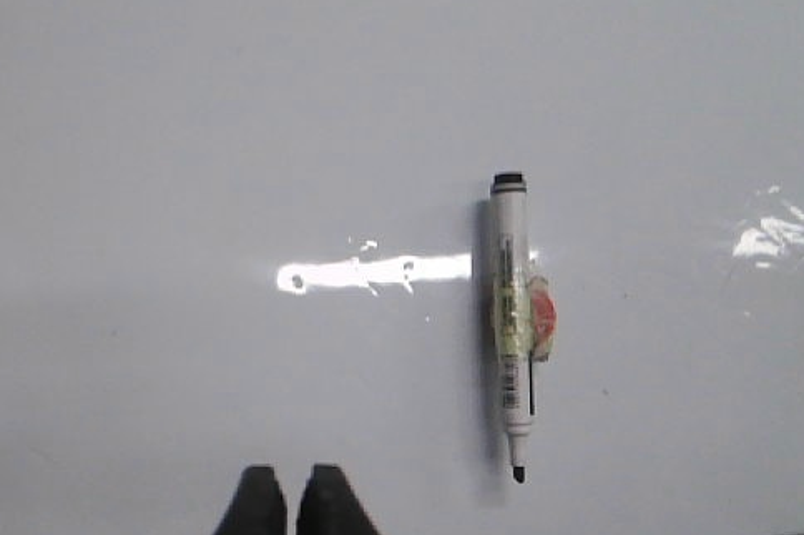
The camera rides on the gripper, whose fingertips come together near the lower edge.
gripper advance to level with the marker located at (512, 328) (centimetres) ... 22.8
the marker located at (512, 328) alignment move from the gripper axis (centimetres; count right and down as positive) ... +9.8, +6.7
